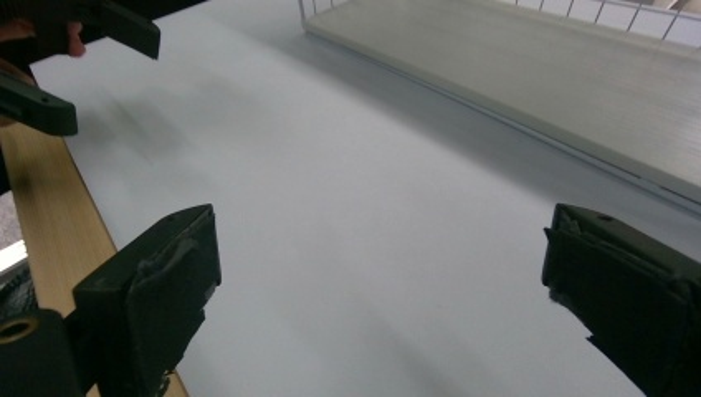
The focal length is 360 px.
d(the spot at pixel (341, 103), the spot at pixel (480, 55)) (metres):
0.120
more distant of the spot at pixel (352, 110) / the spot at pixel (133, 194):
spot at pixel (352, 110)
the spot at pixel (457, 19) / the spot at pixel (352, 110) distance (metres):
0.153
